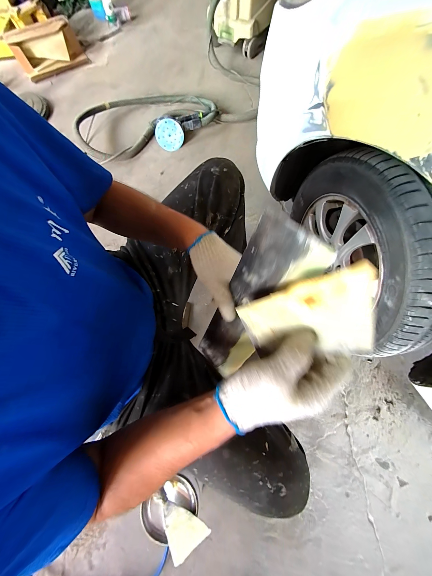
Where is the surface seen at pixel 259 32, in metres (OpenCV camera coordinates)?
(0.296, -1.714, 1.426)

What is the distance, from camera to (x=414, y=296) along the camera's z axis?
1.232 feet

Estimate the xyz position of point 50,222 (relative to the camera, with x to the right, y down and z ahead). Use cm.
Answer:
(-16.6, -6.6, 21.3)

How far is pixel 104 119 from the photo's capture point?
1.353 meters

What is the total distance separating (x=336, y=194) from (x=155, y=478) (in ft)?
2.209

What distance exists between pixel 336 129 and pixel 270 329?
40.2 centimetres

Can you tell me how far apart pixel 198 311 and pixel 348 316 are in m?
0.710

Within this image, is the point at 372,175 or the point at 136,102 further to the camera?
the point at 136,102

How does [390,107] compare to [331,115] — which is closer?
[390,107]

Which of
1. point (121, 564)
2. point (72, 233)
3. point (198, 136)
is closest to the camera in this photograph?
point (72, 233)

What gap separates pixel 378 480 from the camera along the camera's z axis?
2.185ft

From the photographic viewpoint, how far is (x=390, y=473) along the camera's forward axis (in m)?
0.672

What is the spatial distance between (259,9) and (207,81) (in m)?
0.463

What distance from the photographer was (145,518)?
20.71 inches

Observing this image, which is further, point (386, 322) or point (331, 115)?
point (386, 322)

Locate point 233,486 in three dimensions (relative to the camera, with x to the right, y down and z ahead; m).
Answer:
(0.026, 0.297, 0.301)

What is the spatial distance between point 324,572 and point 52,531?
2.979ft

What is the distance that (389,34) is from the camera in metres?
0.290

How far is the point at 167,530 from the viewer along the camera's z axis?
20.33 inches

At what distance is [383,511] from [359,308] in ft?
3.108

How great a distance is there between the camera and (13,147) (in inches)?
7.36

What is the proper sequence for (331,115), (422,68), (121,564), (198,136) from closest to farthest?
1. (422,68)
2. (331,115)
3. (121,564)
4. (198,136)

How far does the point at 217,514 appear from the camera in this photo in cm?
64.9
